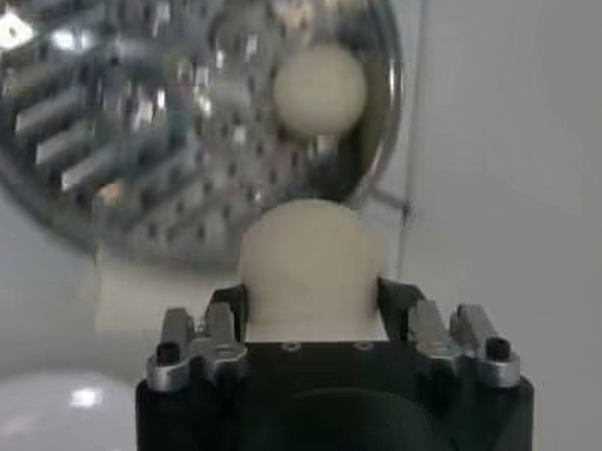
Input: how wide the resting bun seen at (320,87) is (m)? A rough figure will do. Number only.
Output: 0.07
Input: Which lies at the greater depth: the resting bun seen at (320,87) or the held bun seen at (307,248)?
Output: resting bun
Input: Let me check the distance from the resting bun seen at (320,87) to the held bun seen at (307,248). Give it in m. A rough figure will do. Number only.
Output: 0.19
